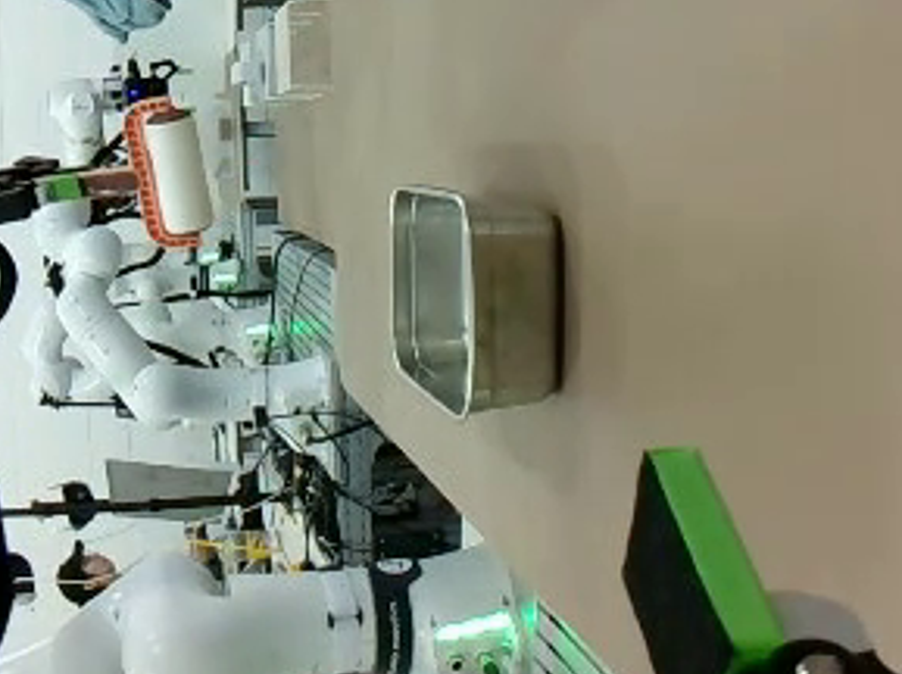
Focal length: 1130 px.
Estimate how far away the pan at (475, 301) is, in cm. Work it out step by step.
Actual size ≈ 11.4 cm
Edges: (477, 198), (477, 410)
Size in the image = 410 - 198 = 212 px
Distance = focal length × actual size / size in the image = 1130 × 11.4 / 212 = 60.8 cm
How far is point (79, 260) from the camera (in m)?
2.30
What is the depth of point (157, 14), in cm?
348.3
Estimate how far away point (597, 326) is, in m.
0.57
